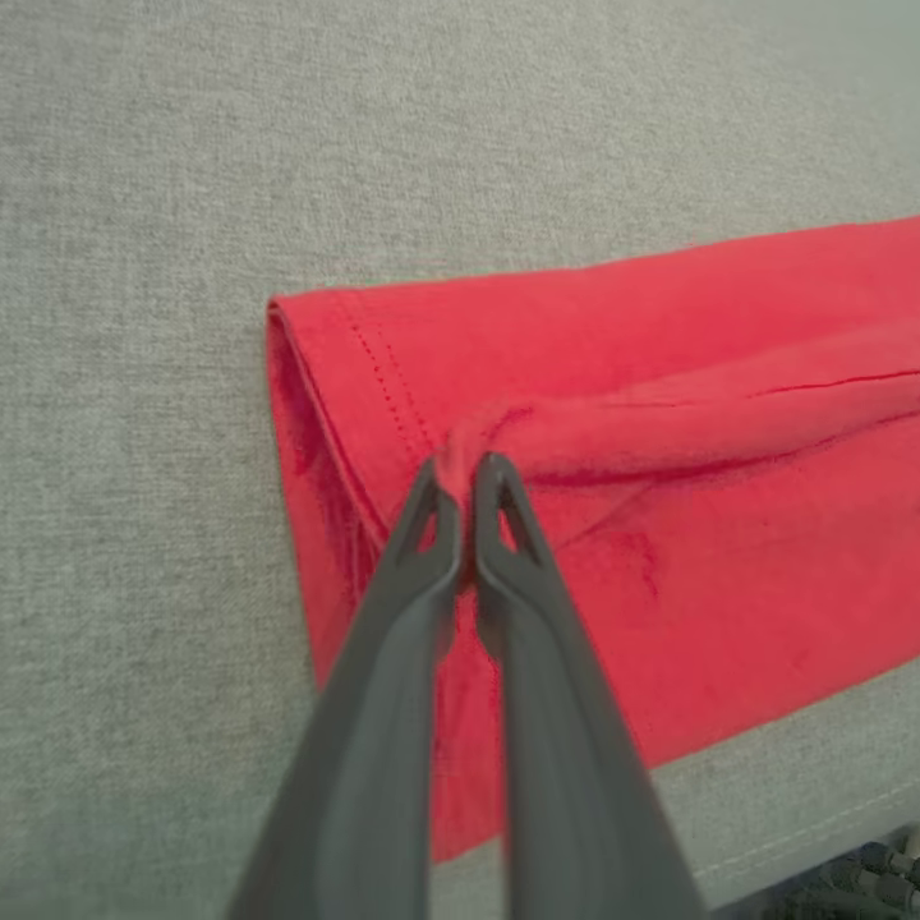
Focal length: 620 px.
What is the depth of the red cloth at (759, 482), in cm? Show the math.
Real size ≈ 14.4 cm
Edges: (727, 242), (790, 710)
Size in pixels = √((790 - 727)² + (710 - 242)²) = 472 px
Depth = focal length · real size / size in pixels = 620 · 14.4 / 472 = 18.9 cm
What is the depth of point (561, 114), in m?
0.213
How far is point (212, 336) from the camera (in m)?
0.141
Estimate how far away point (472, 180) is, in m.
0.186
